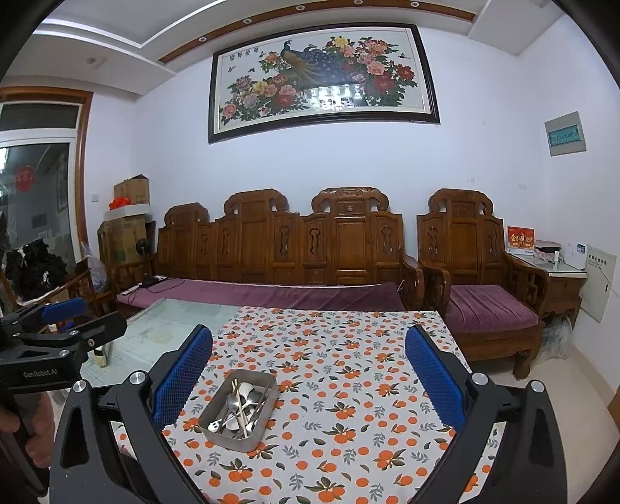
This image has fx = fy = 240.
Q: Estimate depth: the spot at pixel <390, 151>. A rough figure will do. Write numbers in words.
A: one hundred forty-four centimetres
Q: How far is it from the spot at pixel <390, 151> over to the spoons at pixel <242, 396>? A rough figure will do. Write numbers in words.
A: one hundred sixty-one centimetres
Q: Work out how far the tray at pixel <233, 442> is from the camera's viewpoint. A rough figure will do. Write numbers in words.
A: thirty-four centimetres
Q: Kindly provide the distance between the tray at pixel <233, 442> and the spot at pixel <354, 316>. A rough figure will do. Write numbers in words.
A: sixty-seven centimetres
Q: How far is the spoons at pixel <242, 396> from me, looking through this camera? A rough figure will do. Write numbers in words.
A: forty-eight centimetres
